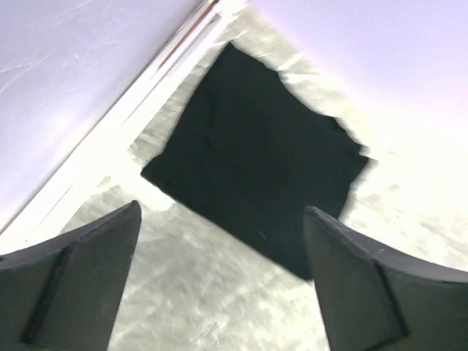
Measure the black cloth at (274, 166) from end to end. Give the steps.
Actual span ≈ 28.9 cm
Opposite edges: (185, 109), (341, 209)
Span in the image = √((341 - 185)² + (209 - 109)²) = 185 px
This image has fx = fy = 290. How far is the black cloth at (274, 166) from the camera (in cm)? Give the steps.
Distance from the camera = focal length · actual span / span in the image = 290 · 28.9 / 185 = 45.3 cm
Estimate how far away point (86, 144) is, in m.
0.350
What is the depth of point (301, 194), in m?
0.435
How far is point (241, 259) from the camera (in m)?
0.404
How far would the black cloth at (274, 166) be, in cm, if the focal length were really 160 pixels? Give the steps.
Distance from the camera = focal length · actual span / span in the image = 160 · 28.9 / 185 = 25.0 cm
